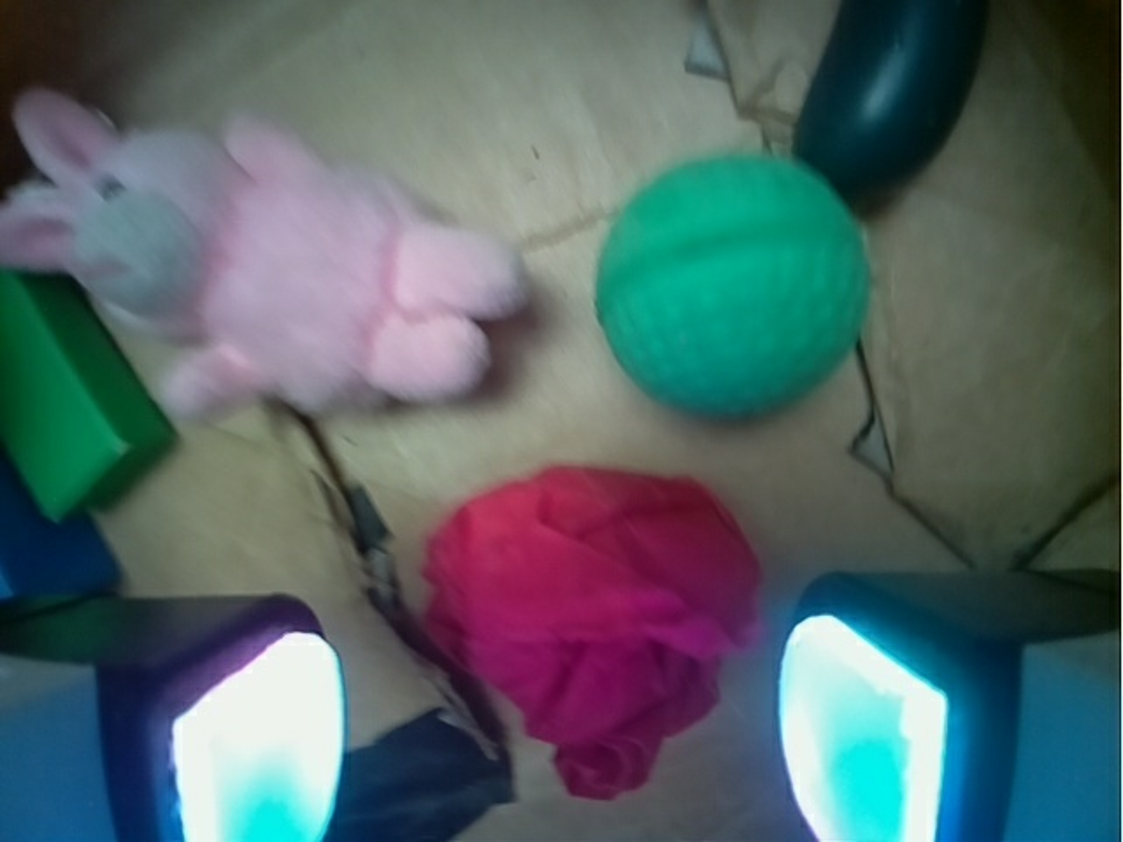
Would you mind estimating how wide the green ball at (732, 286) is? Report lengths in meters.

0.037 m

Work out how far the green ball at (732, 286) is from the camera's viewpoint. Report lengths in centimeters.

7.3 cm

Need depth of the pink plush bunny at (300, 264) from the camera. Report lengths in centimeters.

8.8 cm

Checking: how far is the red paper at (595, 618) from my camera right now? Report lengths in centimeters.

6.7 cm

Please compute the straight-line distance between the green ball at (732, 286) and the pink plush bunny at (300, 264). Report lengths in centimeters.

6.3 cm

